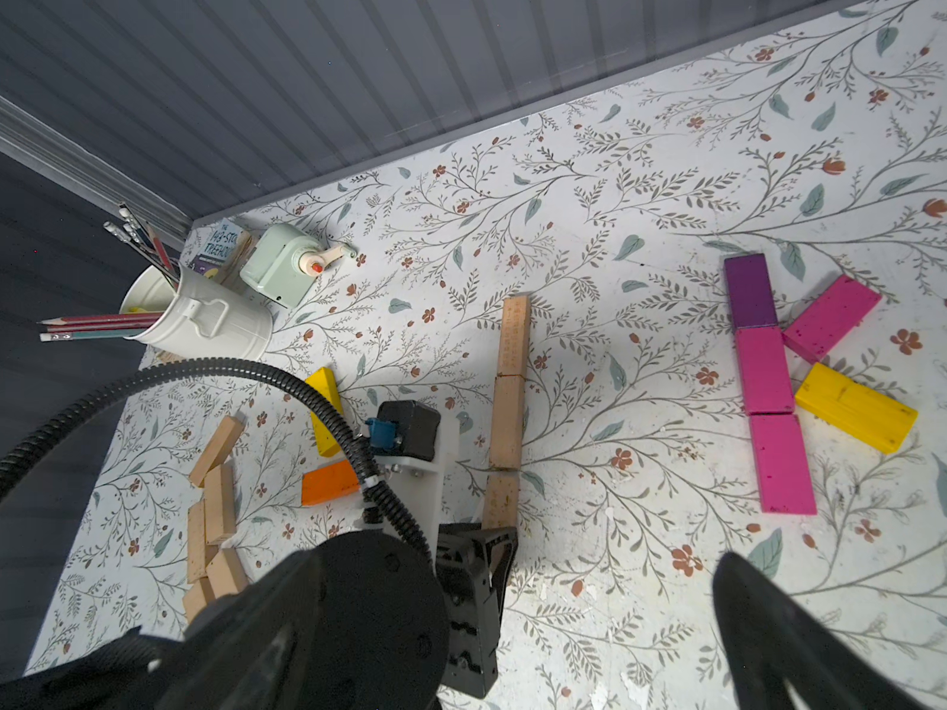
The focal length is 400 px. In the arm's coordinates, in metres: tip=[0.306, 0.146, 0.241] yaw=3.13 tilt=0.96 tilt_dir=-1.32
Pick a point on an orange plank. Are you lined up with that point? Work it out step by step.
Orange plank: pixel (330, 483)
Going straight down, the gripper lands at: (630, 563)
Gap right in the image ≈ -0.278 m
Gap up in the image ≈ 0.062 m
Image right, in the arm's axes = (cos(yaw), sin(yaw)) = (cos(3.13), sin(3.13)) = (-1.000, 0.012)
Image up, in the arm's axes = (-sin(yaw), cos(yaw)) = (-0.012, -1.000)
Move = gap right × image right + gap up × image up = -0.278 × (-1.000, 0.012) + 0.062 × (-0.012, -1.000) = (0.277, -0.065) m
Goal = tip + move = (0.306, 0.146) + (0.277, -0.065) = (0.583, 0.081) m
Distance to move = √(0.277² + (-0.065)²) = 0.285 m
Lined up (within 0.02 m)? 0.285 ≥ 0.02, so no
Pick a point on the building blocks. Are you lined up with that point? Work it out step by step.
Building blocks: pixel (508, 420)
Going straight down, the gripper lands at: (630, 563)
Gap right in the image ≈ -0.091 m
Gap up in the image ≈ 0.103 m
Image right, in the arm's axes = (cos(yaw), sin(yaw)) = (cos(3.13), sin(3.13)) = (-1.000, 0.012)
Image up, in the arm's axes = (-sin(yaw), cos(yaw)) = (-0.012, -1.000)
Move = gap right × image right + gap up × image up = -0.091 × (-1.000, 0.012) + 0.103 × (-0.012, -1.000) = (0.090, -0.104) m
Goal = tip + move = (0.306, 0.146) + (0.090, -0.104) = (0.396, 0.042) m
Distance to move = √(0.090² + (-0.104)²) = 0.138 m
Lined up (within 0.02 m)? 0.138 ≥ 0.02, so no
